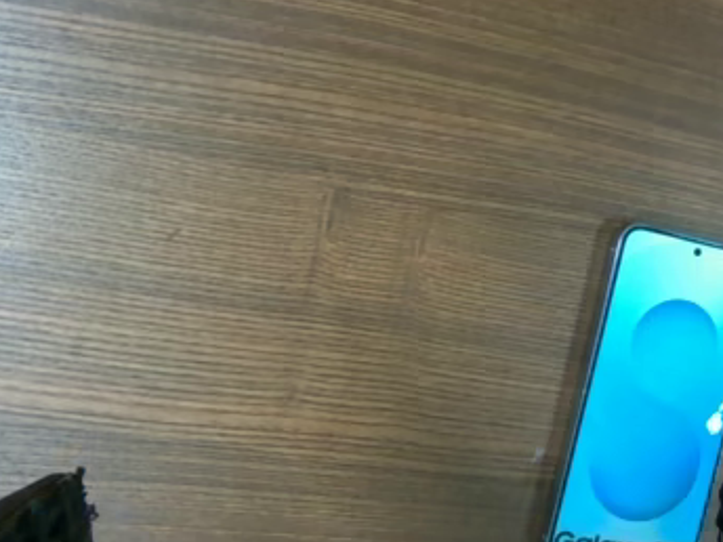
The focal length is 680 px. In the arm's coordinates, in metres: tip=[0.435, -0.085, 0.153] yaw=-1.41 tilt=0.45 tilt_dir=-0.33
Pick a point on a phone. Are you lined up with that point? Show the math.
Phone: at (677, 324)
Spot straight below the gripper: (319, 333)
Error right in the image ≈ 0.146 m
Error up in the image ≈ 0.002 m
Image right, in the arm's axes = (cos(yaw), sin(yaw)) = (cos(-1.41), sin(-1.41)) = (0.160, -0.987)
Image up, in the arm's axes = (-sin(yaw), cos(yaw)) = (0.987, 0.160)
Move = error right × image right + error up × image up = 0.146 × (0.160, -0.987) + 0.002 × (0.987, 0.160) = (0.025, -0.144) m
New position = tip + move = (0.435, -0.085) + (0.025, -0.144) = (0.460, -0.229) m
Distance to move = √(0.025² + (-0.144)²) = 0.146 m
Lined up (within 0.02 m)? 0.146 ≥ 0.02, so no
